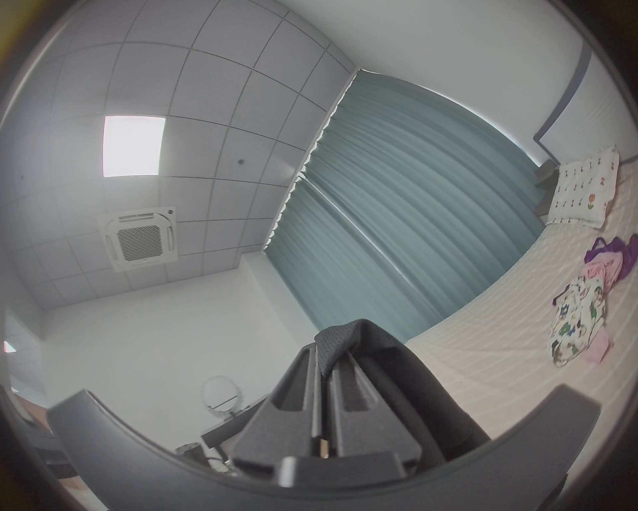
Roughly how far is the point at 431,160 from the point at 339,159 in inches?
42.15

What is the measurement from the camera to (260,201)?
2391 mm

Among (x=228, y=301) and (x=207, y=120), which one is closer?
(x=207, y=120)

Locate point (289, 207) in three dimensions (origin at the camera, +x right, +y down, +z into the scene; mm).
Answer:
(-459, -761, 2660)

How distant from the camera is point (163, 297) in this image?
2.062 metres

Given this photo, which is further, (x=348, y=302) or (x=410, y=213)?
(x=348, y=302)

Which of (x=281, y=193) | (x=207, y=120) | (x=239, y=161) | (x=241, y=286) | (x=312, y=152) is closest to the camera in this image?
(x=207, y=120)

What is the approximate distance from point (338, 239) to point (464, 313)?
1.557m

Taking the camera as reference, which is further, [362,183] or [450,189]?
[362,183]

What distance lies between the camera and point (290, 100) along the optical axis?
148.1 centimetres

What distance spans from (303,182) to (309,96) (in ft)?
3.779

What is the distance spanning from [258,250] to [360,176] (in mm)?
2318

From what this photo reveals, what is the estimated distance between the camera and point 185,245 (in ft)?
6.641

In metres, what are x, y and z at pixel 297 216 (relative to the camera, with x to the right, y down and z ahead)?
(-0.319, -0.599, 2.576)

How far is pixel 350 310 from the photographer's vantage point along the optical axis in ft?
7.288

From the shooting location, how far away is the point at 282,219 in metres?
2.817

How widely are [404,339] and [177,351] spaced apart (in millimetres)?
2899

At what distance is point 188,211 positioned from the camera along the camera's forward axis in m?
1.732

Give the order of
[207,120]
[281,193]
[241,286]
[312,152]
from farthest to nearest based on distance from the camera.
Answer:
1. [241,286]
2. [281,193]
3. [312,152]
4. [207,120]

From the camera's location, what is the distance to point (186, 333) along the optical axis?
76.16 inches

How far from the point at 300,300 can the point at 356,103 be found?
2969 millimetres

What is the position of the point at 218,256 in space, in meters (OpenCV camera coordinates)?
(-1.670, 0.014, 2.642)

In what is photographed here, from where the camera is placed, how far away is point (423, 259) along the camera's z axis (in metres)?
1.547
